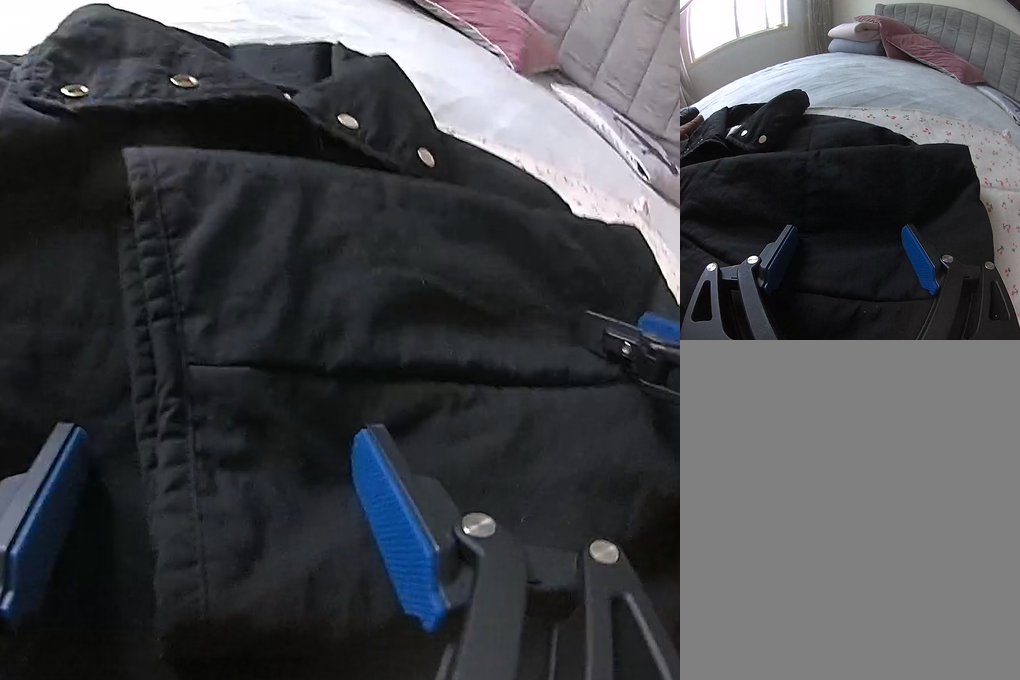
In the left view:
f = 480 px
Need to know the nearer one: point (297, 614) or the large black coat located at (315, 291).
Pretty sure it's point (297, 614).

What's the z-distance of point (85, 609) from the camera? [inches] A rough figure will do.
Looks like 3 inches.

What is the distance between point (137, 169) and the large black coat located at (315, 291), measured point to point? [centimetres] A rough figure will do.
My estimate is 7 centimetres.

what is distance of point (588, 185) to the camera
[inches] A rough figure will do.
24 inches from the camera.

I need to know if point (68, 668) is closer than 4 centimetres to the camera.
No.

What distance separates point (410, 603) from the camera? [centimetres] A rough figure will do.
Point (410, 603) sits about 8 centimetres away.

